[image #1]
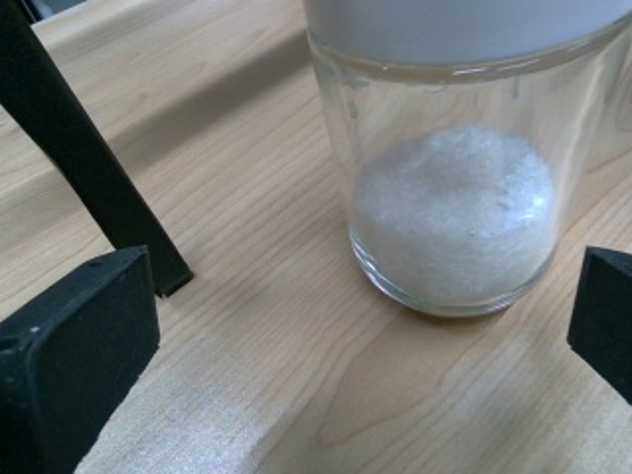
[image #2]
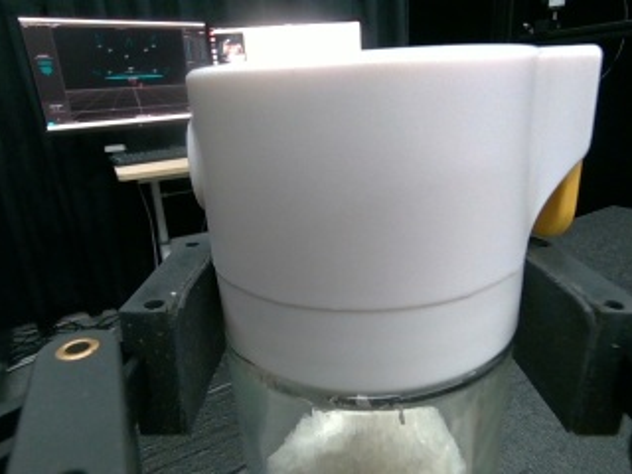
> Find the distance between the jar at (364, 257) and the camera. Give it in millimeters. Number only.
57
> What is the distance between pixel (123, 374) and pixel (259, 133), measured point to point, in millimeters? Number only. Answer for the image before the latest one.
149
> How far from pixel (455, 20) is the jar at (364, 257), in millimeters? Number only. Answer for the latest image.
1807
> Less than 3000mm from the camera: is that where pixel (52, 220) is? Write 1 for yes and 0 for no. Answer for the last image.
1
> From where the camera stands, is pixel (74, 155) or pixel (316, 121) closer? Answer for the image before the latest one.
pixel (74, 155)
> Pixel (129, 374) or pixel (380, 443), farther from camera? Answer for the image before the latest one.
pixel (380, 443)
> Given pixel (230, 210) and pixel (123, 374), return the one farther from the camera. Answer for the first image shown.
pixel (230, 210)
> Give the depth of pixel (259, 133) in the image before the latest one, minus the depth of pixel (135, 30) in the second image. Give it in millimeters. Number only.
-1285
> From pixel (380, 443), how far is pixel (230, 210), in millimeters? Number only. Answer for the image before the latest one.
106
